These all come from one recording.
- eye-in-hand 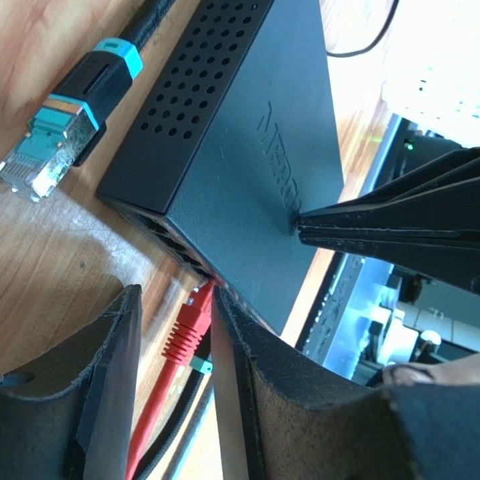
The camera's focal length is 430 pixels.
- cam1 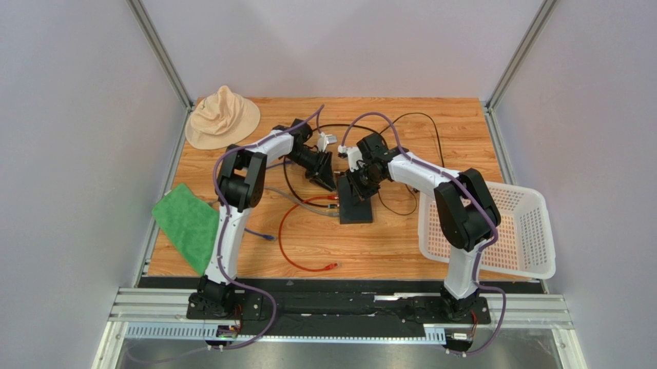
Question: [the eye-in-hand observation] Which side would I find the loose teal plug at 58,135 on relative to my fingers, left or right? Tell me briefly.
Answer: Should be left.

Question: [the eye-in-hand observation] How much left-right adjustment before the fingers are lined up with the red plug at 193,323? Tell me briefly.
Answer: That's 6mm to the right.

